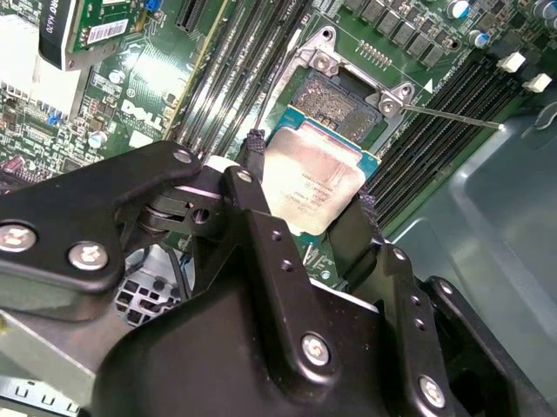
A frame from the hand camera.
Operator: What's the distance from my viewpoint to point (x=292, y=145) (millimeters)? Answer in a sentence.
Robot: Point (x=292, y=145) has a depth from the camera of 135 millimeters.
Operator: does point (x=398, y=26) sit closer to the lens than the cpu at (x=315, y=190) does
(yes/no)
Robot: No.
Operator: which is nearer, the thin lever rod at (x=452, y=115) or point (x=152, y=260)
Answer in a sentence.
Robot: In the comparison between the thin lever rod at (x=452, y=115) and point (x=152, y=260), the closer to the camera is the thin lever rod at (x=452, y=115).
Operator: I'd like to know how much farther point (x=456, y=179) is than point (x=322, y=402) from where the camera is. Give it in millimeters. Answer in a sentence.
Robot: Along the optical axis, point (x=456, y=179) is offset behind point (x=322, y=402) by 164 millimeters.
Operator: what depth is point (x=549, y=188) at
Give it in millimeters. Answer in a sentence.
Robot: Seen from the camera, point (x=549, y=188) lies at a depth of 167 millimeters.
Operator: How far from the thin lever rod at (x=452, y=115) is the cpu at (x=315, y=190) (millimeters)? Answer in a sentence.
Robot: As the crow flies, the cpu at (x=315, y=190) to the thin lever rod at (x=452, y=115) is 114 millimeters.
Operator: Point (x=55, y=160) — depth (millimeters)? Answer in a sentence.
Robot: Point (x=55, y=160) lies at roughly 236 millimeters from the camera.
